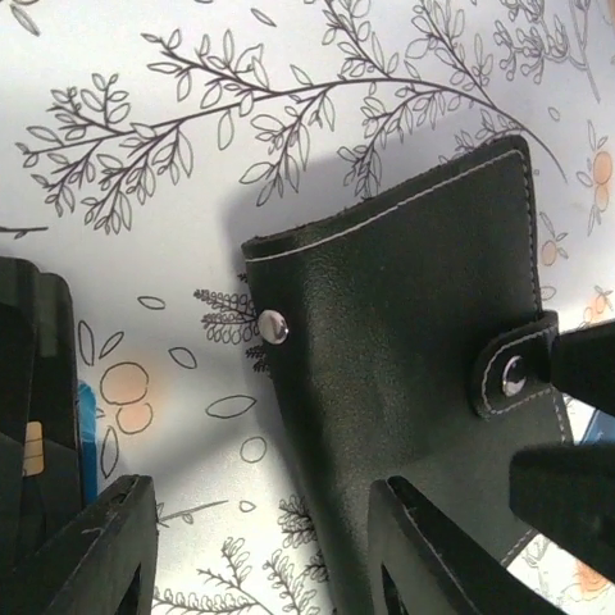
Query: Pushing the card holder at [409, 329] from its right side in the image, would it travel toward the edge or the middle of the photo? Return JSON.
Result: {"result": "the middle"}
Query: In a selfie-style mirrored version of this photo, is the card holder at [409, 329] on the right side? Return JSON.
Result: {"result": "no"}
